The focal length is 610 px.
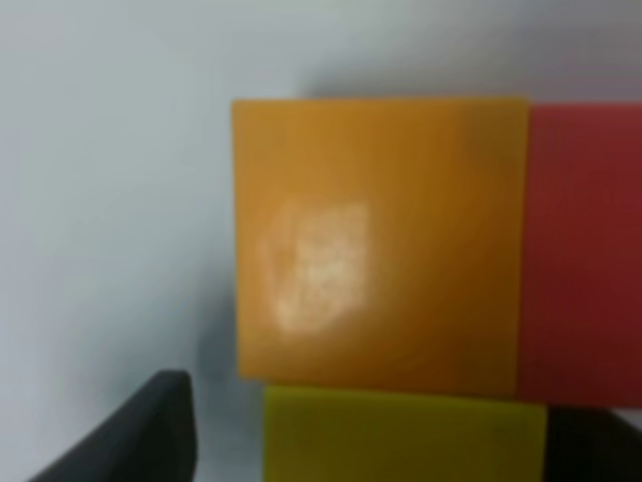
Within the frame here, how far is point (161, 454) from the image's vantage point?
4.18 inches

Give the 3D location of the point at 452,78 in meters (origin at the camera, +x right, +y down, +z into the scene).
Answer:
(0.024, -0.030, 0.113)

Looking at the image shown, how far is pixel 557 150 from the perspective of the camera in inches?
3.47

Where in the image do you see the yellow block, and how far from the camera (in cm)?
(402, 438), 9.7 cm

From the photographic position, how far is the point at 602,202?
0.09 metres

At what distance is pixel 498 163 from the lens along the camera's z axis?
0.09 metres

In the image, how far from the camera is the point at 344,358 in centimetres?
9.5

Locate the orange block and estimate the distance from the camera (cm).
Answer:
(381, 242), 9.2 cm

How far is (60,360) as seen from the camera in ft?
0.44

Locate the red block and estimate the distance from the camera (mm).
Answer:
[582,252], 89 mm

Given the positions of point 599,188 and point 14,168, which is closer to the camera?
point 599,188

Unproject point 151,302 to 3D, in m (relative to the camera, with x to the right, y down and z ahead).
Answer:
(-0.037, 0.013, 0.131)

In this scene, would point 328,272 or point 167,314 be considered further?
point 167,314

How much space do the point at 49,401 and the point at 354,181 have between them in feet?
0.30

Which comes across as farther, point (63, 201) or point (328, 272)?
point (63, 201)

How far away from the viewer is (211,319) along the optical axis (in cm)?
12.9

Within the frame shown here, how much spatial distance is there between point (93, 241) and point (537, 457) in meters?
0.10

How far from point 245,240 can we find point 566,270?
0.05m

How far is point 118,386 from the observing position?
133mm
